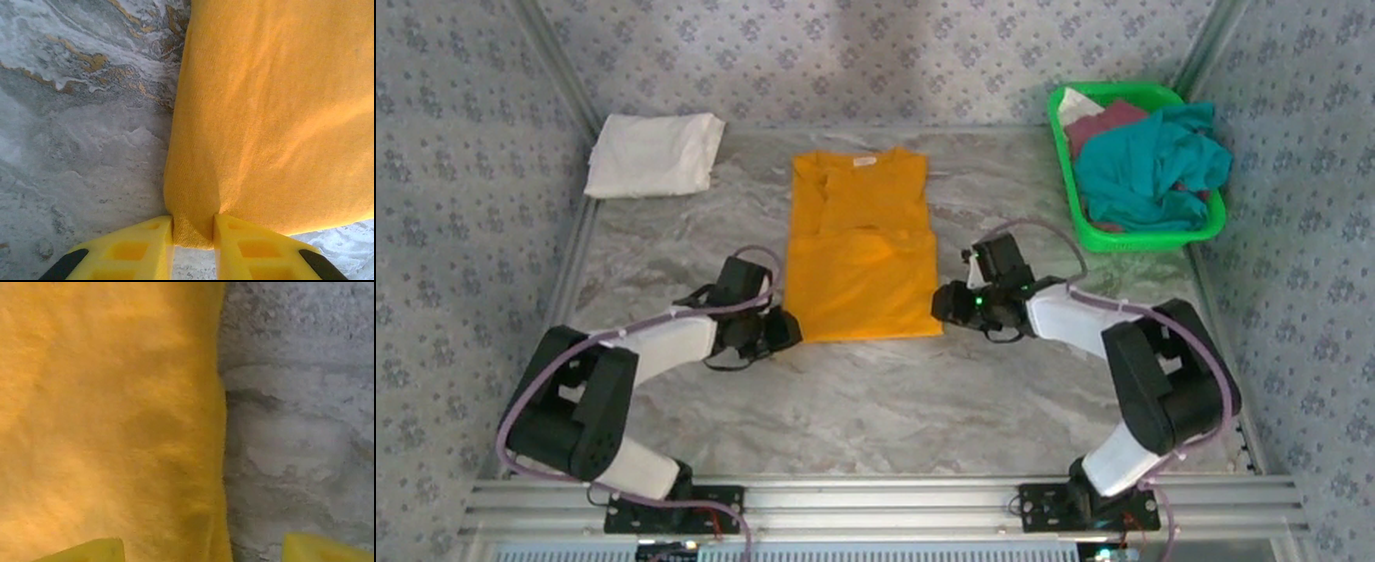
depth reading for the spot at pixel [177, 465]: 117 millimeters.
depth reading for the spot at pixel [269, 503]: 116 millimeters.
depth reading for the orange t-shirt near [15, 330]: 144 millimeters.
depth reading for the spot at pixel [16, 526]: 156 millimeters.
